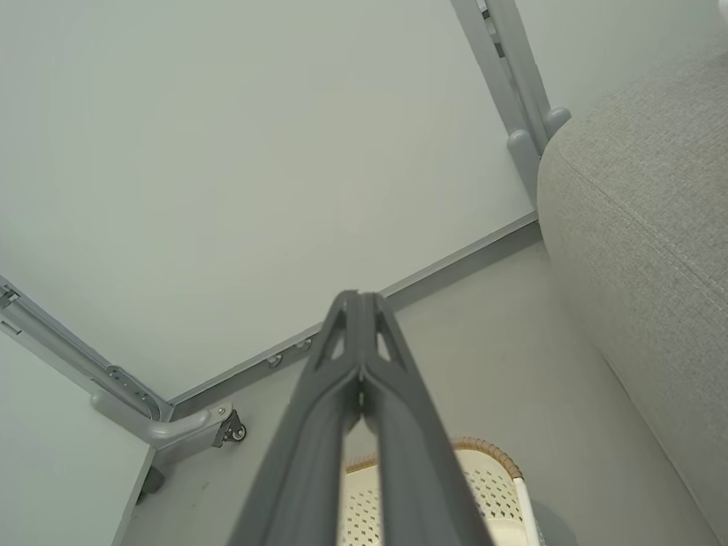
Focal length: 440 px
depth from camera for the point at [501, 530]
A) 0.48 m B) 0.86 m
A
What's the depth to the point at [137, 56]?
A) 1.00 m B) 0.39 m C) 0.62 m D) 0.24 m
C
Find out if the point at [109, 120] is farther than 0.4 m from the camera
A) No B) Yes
B
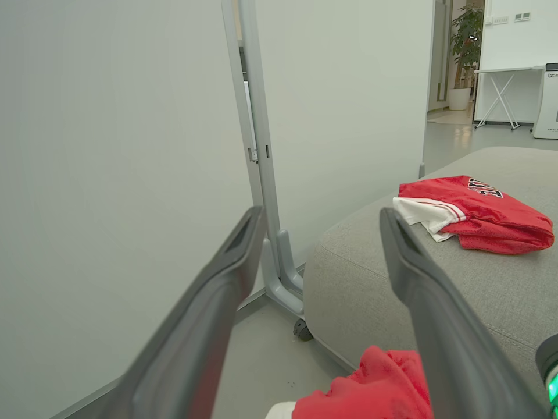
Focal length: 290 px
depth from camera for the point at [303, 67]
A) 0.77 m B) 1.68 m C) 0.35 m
A
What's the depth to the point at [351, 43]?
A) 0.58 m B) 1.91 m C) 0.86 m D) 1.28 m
C
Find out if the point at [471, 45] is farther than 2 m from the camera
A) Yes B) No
A
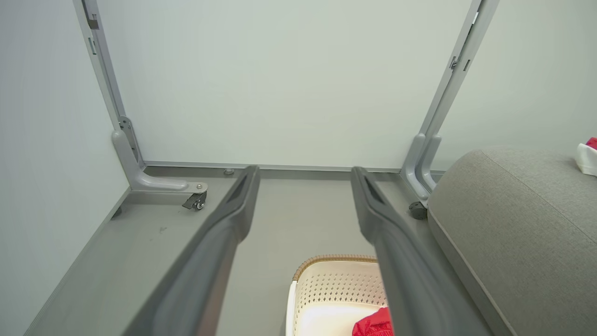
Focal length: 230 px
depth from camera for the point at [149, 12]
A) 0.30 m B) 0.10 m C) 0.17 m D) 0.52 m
D
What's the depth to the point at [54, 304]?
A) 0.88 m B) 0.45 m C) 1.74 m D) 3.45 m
B
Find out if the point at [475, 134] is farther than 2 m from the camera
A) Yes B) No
B
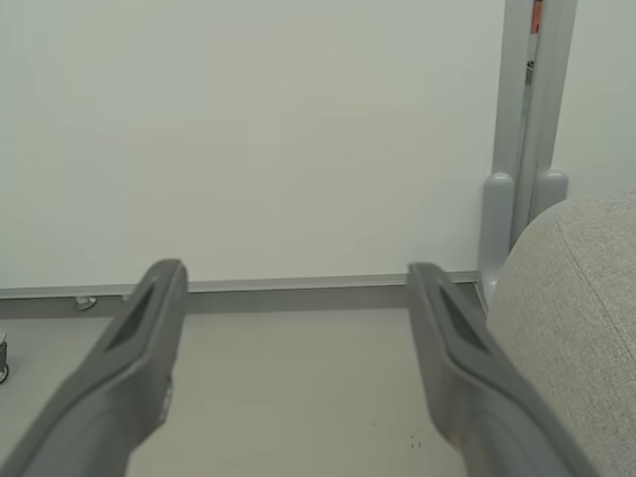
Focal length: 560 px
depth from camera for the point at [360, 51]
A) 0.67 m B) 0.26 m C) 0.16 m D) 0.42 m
A
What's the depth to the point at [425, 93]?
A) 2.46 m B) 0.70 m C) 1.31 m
B
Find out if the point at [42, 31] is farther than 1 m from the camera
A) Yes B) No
B
